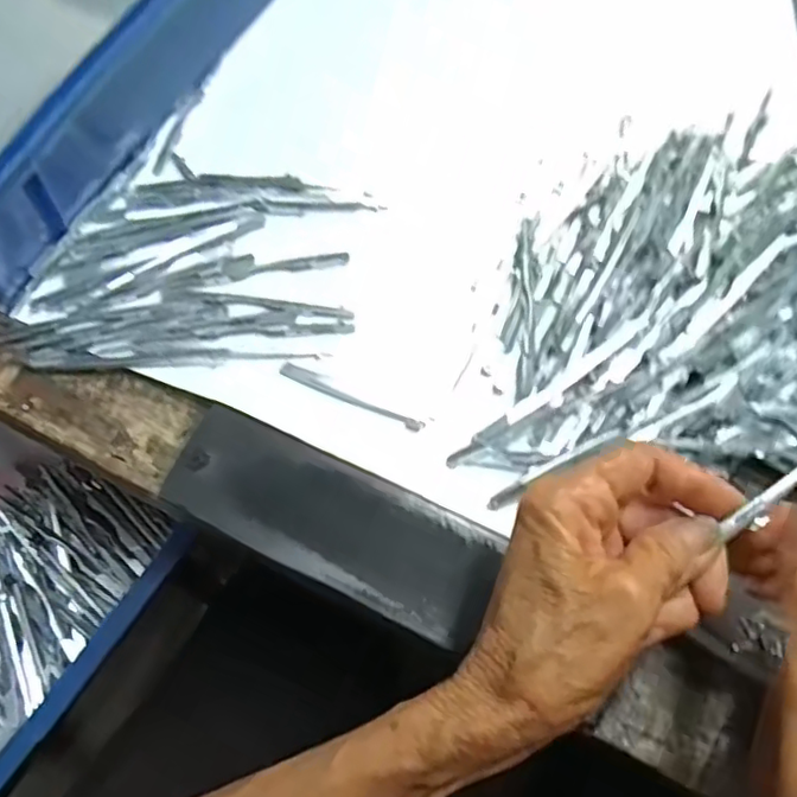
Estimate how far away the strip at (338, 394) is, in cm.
34.8
